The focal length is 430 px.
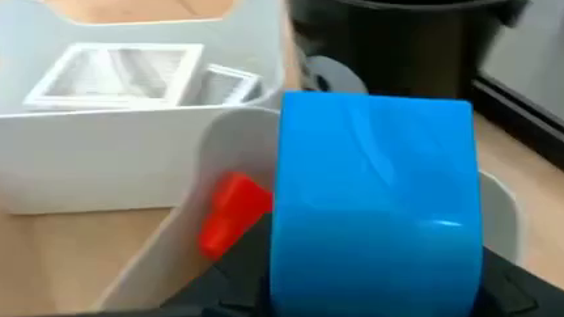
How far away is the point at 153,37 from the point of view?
312mm

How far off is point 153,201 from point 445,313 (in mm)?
213

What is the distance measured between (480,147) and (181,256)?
0.682 ft

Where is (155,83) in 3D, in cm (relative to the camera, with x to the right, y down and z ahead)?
(-7.3, -4.4, 25.1)

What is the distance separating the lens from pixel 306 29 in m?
0.232

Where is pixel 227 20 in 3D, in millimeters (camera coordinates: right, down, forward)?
(-39, -99, 307)

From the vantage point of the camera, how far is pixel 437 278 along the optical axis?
6.5 centimetres

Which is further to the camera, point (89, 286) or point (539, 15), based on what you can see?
point (539, 15)

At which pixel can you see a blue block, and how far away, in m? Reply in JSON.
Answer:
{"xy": [374, 208], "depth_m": 0.066}

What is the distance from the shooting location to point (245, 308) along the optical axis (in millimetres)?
63

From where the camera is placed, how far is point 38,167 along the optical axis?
0.229 m

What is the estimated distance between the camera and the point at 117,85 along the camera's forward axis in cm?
25.2

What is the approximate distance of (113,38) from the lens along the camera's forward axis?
313 mm

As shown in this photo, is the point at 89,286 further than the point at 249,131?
Yes

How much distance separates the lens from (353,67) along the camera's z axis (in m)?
0.226

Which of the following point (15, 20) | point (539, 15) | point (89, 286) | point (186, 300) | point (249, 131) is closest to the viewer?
point (186, 300)

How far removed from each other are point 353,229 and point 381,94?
0.179 metres

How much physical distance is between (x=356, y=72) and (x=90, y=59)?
0.168 m
